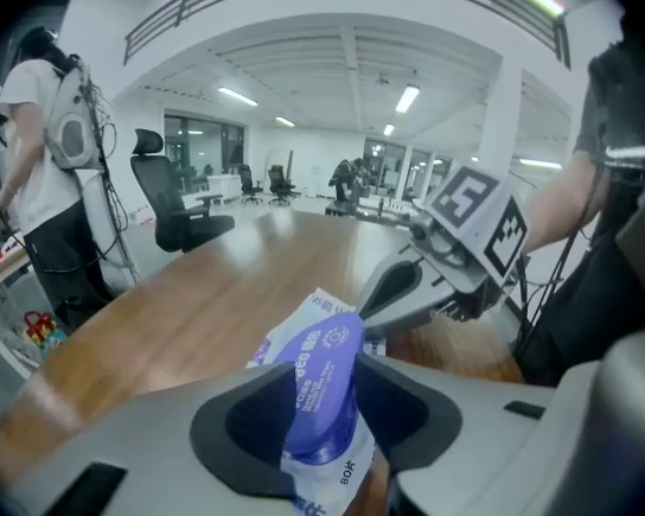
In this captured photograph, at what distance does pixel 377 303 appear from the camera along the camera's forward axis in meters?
0.183

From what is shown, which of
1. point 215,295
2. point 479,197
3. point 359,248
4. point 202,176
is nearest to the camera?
point 479,197

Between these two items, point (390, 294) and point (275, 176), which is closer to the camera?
point (390, 294)

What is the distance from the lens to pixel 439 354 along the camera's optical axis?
0.597 feet

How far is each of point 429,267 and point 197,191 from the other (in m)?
5.429

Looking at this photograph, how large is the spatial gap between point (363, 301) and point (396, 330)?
47 mm

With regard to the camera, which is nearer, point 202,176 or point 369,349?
point 369,349

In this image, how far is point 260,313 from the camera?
0.208m

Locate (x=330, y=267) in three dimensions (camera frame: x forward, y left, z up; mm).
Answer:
(331, -14, -18)

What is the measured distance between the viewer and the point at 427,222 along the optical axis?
0.156 m

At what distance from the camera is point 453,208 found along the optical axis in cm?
13.5

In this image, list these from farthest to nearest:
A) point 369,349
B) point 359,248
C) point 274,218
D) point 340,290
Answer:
point 274,218 > point 359,248 > point 340,290 > point 369,349

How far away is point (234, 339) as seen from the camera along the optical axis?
0.551 ft

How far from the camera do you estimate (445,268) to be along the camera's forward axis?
0.144 metres

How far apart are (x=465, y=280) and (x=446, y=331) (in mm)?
142

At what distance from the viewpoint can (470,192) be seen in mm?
123

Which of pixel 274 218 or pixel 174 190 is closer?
pixel 274 218

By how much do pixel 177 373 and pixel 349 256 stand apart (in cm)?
34.3

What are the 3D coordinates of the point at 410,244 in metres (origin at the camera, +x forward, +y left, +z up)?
(0.194, -0.102, 0.016)

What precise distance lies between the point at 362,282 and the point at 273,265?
0.159 m

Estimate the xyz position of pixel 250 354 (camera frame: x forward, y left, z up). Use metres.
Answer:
(0.157, 0.072, -0.096)

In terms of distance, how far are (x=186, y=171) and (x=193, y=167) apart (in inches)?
9.01

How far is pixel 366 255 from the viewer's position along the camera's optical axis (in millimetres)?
399
